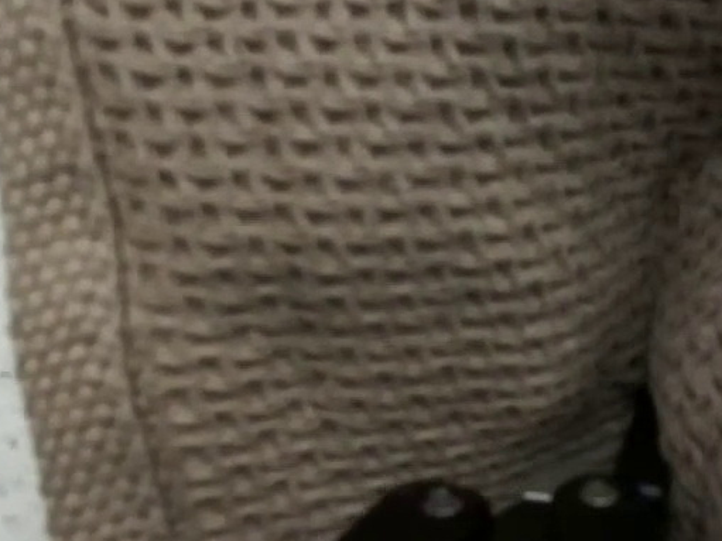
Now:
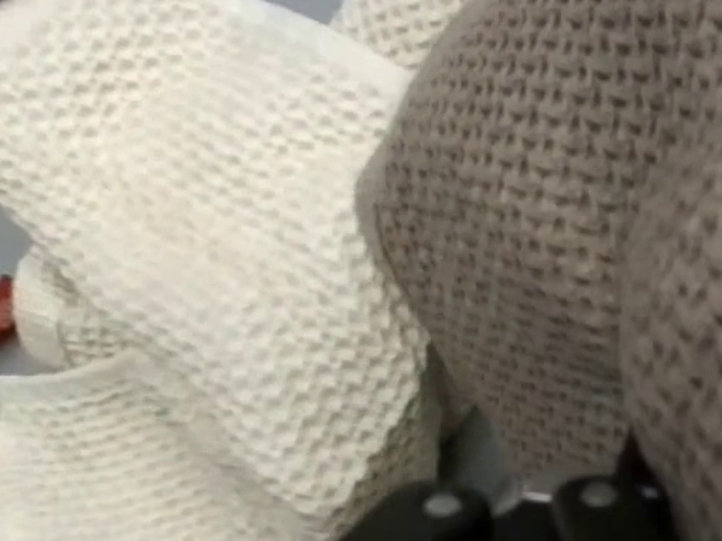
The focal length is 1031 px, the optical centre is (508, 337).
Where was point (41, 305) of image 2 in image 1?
out of view
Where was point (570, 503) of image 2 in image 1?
on the gripper
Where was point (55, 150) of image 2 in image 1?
out of view
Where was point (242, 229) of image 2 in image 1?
out of view
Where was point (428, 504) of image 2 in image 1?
on the gripper
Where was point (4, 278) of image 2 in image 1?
out of view
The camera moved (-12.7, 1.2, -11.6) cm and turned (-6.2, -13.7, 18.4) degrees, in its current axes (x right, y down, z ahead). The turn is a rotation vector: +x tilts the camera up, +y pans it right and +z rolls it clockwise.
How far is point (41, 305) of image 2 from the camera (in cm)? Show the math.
In image 1: out of view, so can't triangulate
Depth by eye ≈ 28.2 cm
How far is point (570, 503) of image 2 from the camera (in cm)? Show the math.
In image 1: it moves with the camera, so can't triangulate
Depth by eye ≈ 12.2 cm
